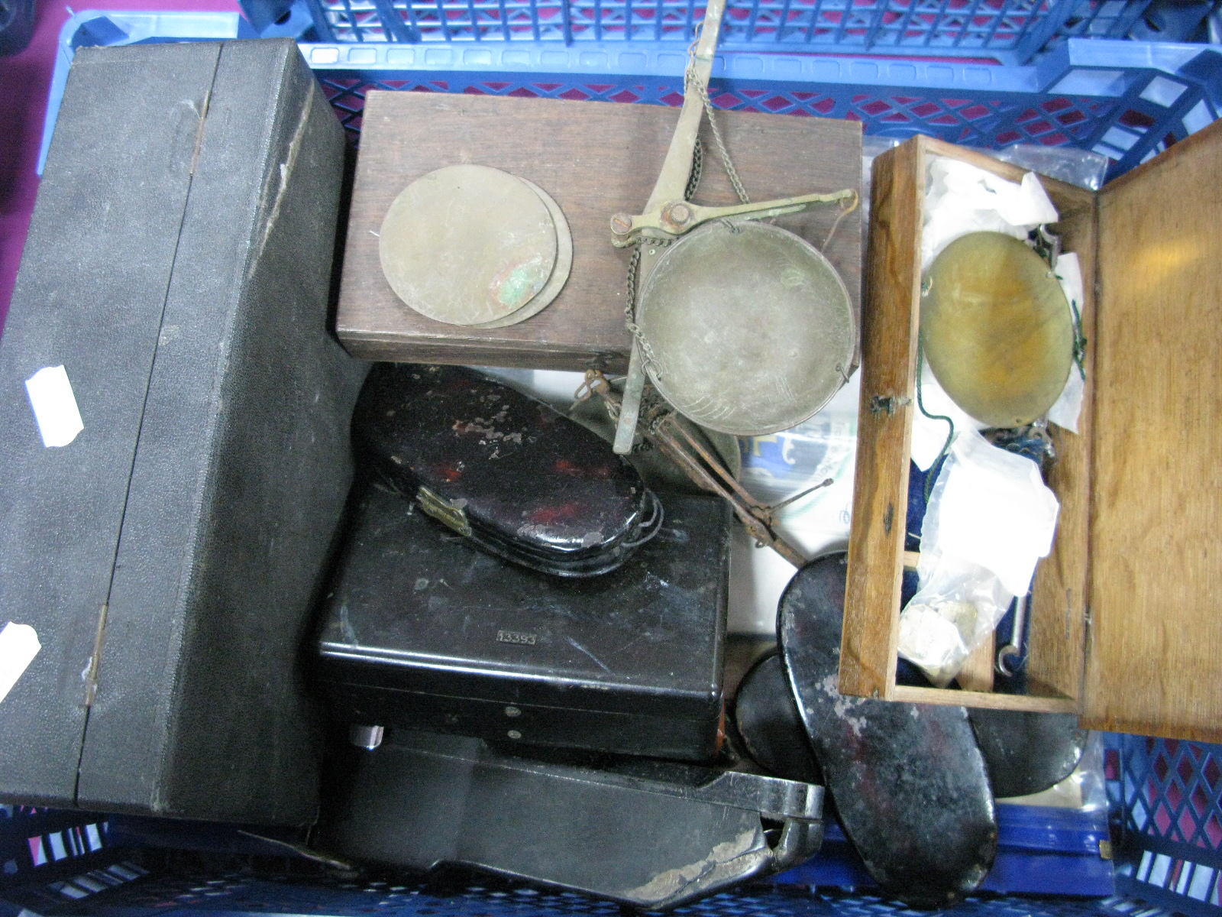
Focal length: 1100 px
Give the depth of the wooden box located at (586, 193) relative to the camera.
16.3 inches
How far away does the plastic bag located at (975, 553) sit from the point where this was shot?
16.9 inches
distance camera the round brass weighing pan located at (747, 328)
14.4 inches
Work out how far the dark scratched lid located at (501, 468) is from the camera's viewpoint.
16.6 inches
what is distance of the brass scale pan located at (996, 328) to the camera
16.5 inches
